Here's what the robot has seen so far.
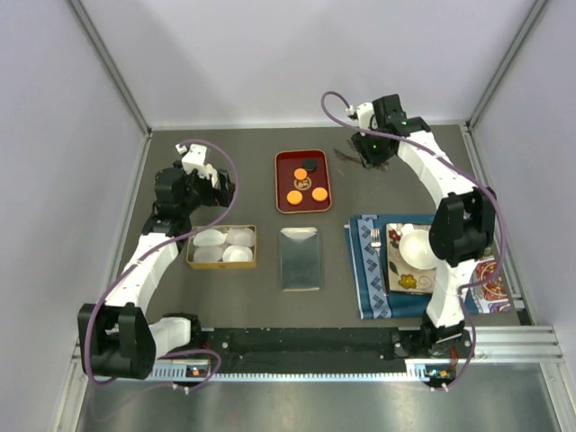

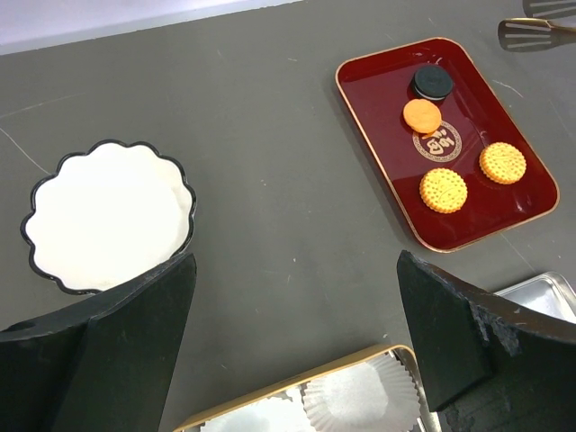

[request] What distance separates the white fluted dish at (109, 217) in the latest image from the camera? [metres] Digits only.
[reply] 0.320
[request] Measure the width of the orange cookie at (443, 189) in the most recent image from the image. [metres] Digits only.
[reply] 0.049
